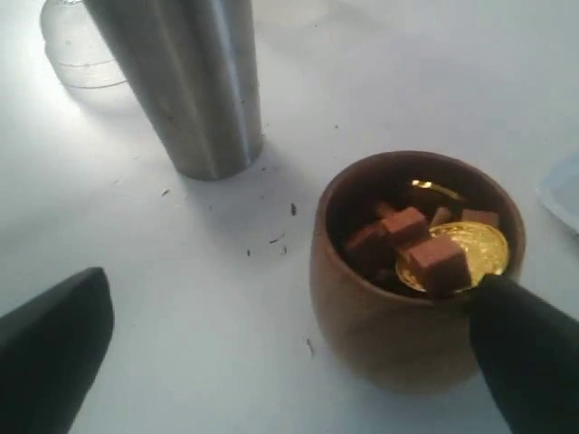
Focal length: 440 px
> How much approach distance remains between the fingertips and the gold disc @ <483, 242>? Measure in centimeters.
2.1 centimeters.
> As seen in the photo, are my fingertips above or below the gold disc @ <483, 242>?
Below.
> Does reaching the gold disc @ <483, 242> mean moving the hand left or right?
Right.
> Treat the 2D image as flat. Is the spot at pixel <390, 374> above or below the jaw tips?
Below.
